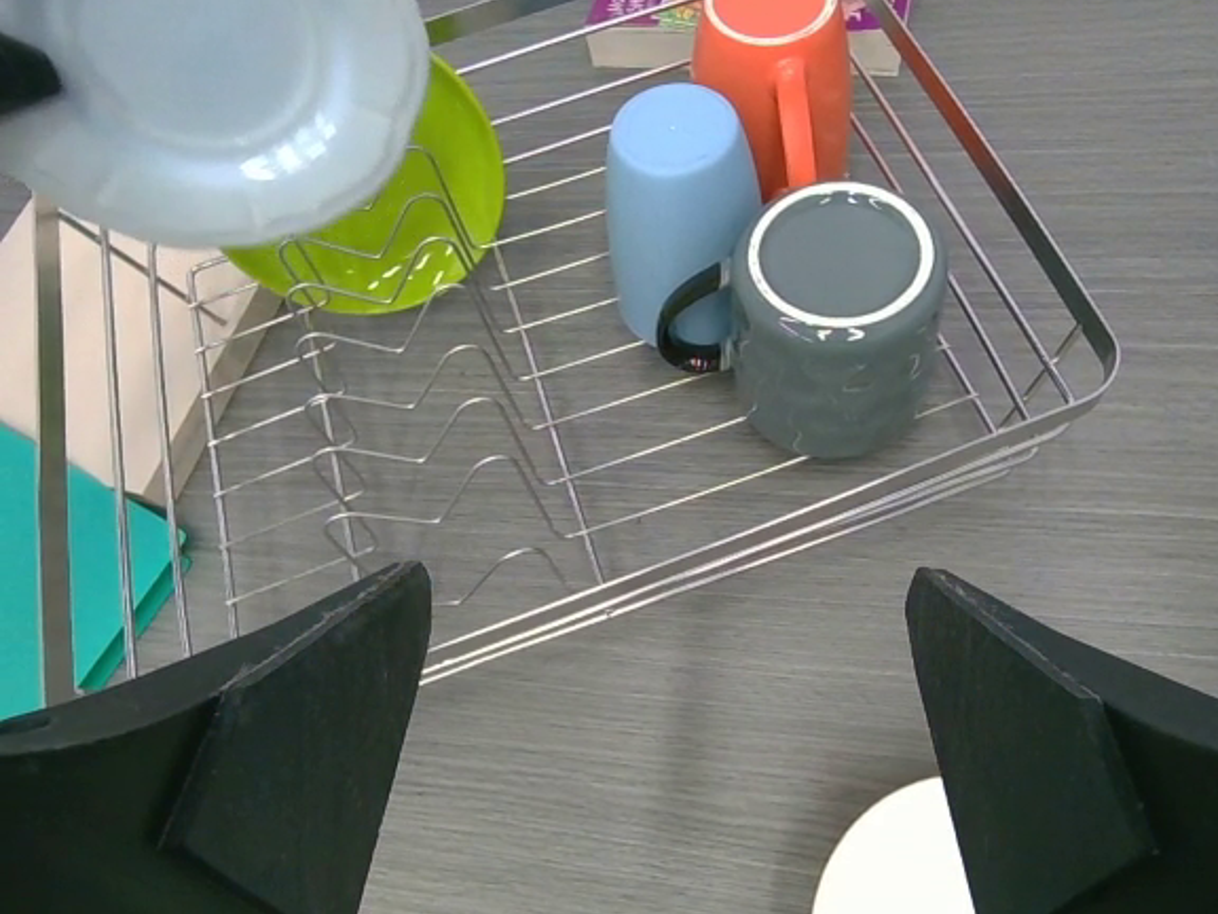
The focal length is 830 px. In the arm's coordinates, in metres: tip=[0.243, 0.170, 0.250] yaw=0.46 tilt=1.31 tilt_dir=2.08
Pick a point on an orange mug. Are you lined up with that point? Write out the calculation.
Orange mug: pixel (772, 45)
Going straight down, the gripper lands at: (773, 754)
Offset right in the image ≈ 0.023 m
Offset up in the image ≈ 0.268 m
Image right, in the arm's axes = (cos(yaw), sin(yaw)) = (cos(0.46), sin(0.46)) = (0.896, 0.444)
Image up, in the arm's axes = (-sin(yaw), cos(yaw)) = (-0.444, 0.896)
Move = offset right × image right + offset up × image up = 0.023 × (0.896, 0.444) + 0.268 × (-0.444, 0.896) = (-0.098, 0.250) m
Target = tip + move = (0.243, 0.170) + (-0.098, 0.250) = (0.145, 0.420) m
Length of the move = √((-0.098)² + 0.250²) = 0.269 m
Lined up (within 0.02 m)? 0.269 ≥ 0.02, so no
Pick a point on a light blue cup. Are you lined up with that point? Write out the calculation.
Light blue cup: pixel (684, 193)
Going straight down, the gripper lands at: (773, 754)
Offset right in the image ≈ -0.015 m
Offset up in the image ≈ 0.196 m
Image right, in the arm's axes = (cos(yaw), sin(yaw)) = (cos(0.46), sin(0.46)) = (0.896, 0.444)
Image up, in the arm's axes = (-sin(yaw), cos(yaw)) = (-0.444, 0.896)
Move = offset right × image right + offset up × image up = -0.015 × (0.896, 0.444) + 0.196 × (-0.444, 0.896) = (-0.100, 0.169) m
Target = tip + move = (0.243, 0.170) + (-0.100, 0.169) = (0.143, 0.339) m
Length of the move = √((-0.100)² + 0.169²) = 0.196 m
Lined up (within 0.02 m)? 0.196 ≥ 0.02, so no
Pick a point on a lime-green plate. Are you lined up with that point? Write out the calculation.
Lime-green plate: pixel (383, 259)
Going straight down, the gripper lands at: (773, 754)
Offset right in the image ≈ -0.193 m
Offset up in the image ≈ 0.251 m
Image right, in the arm's axes = (cos(yaw), sin(yaw)) = (cos(0.46), sin(0.46)) = (0.896, 0.444)
Image up, in the arm's axes = (-sin(yaw), cos(yaw)) = (-0.444, 0.896)
Move = offset right × image right + offset up × image up = -0.193 × (0.896, 0.444) + 0.251 × (-0.444, 0.896) = (-0.284, 0.139) m
Target = tip + move = (0.243, 0.170) + (-0.284, 0.139) = (-0.041, 0.309) m
Length of the move = √((-0.284)² + 0.139²) = 0.316 m
Lined up (within 0.02 m)? 0.316 ≥ 0.02, so no
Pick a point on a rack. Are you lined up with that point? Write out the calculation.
Rack: pixel (491, 432)
Going straight down, the gripper lands at: (773, 754)
Offset right in the image ≈ -0.143 m
Offset up in the image ≈ 0.167 m
Image right, in the arm's axes = (cos(yaw), sin(yaw)) = (cos(0.46), sin(0.46)) = (0.896, 0.444)
Image up, in the arm's axes = (-sin(yaw), cos(yaw)) = (-0.444, 0.896)
Move = offset right × image right + offset up × image up = -0.143 × (0.896, 0.444) + 0.167 × (-0.444, 0.896) = (-0.202, 0.086) m
Target = tip + move = (0.243, 0.170) + (-0.202, 0.086) = (0.041, 0.256) m
Length of the move = √((-0.202)² + 0.086²) = 0.220 m
Lined up (within 0.02 m)? 0.220 ≥ 0.02, so no
